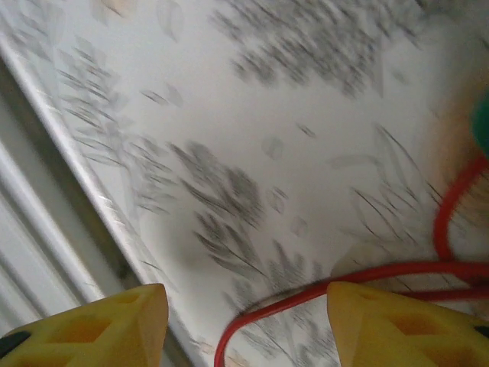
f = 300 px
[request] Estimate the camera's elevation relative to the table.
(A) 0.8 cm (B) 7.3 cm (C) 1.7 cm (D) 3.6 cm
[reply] B
